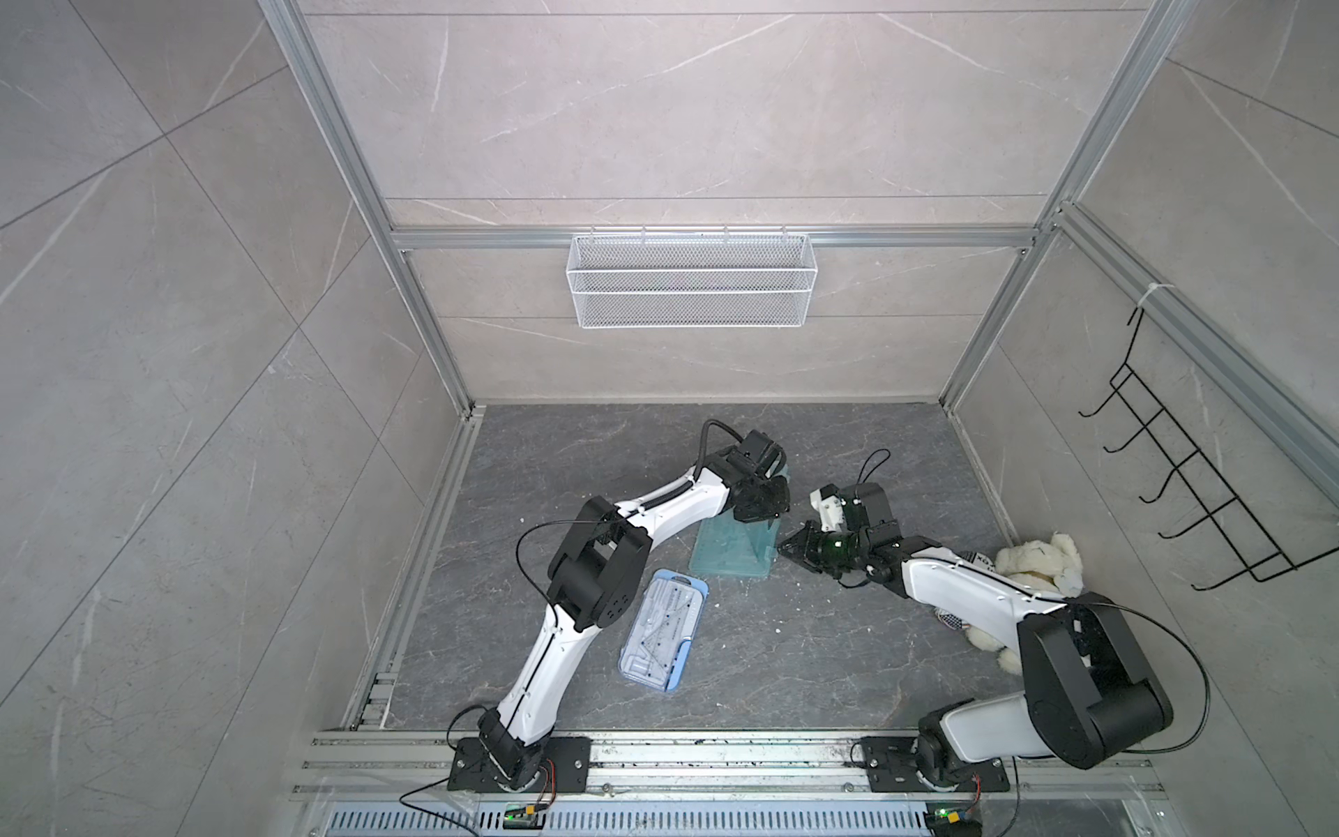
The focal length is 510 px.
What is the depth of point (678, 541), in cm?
99.4
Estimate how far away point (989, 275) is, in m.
1.02
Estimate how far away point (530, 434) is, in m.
1.17
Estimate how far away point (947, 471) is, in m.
1.11
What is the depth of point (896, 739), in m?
0.79
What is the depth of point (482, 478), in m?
1.10
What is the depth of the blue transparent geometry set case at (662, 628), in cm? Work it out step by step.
Real span ≈ 20.2 cm
Edge pixels: (641, 684), (684, 572)
Apparent span = √((684 − 641)² + (684 − 572)²) = 120 px
Depth = focal length × real span ÷ apparent span = 510 × 20.2 ÷ 120 = 85.8 cm
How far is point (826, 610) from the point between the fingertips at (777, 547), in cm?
14.4
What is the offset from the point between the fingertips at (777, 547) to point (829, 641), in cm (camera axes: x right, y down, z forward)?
8.4, 15.5, -2.4
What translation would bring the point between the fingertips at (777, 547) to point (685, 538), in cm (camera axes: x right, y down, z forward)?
-16.1, 0.1, 10.1
